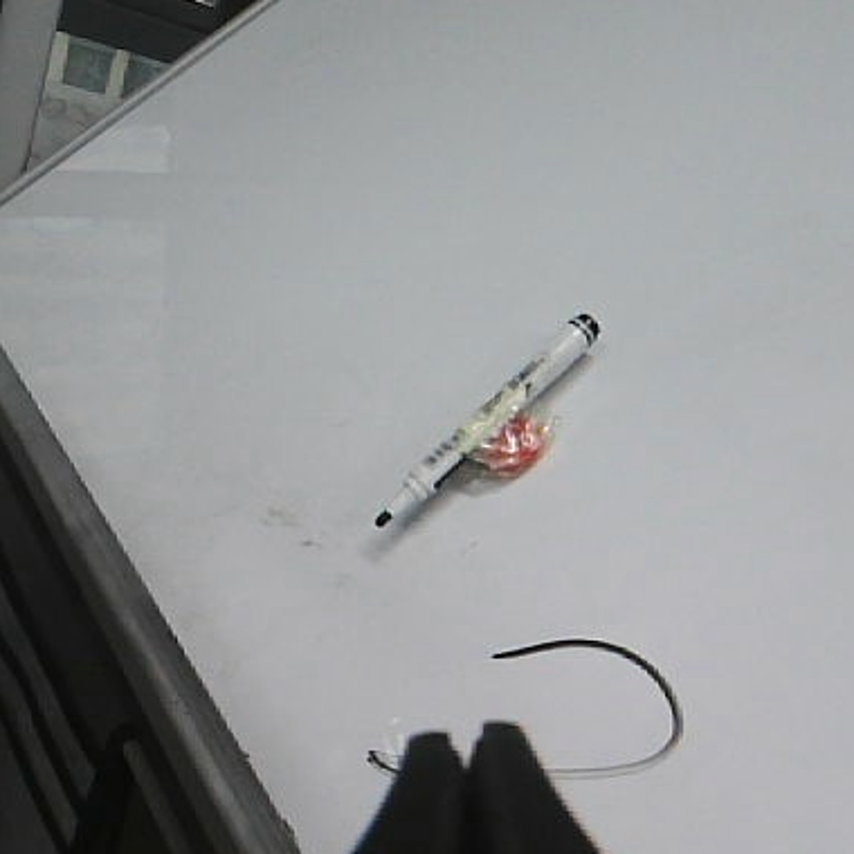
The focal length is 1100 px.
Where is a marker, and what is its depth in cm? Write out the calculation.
Location: (542, 371)
Endpoints: (376, 524), (595, 321)
Size in pixels = sqrt((595 - 376)**2 + (524 - 321)**2) = 299 px
True size ~ 13.6 cm
Depth = focal length * true size / size in pixels = 1100 * 13.6 / 299 = 50.0 cm
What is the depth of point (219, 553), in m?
0.527
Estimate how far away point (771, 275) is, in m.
0.486
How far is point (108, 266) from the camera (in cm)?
70.9
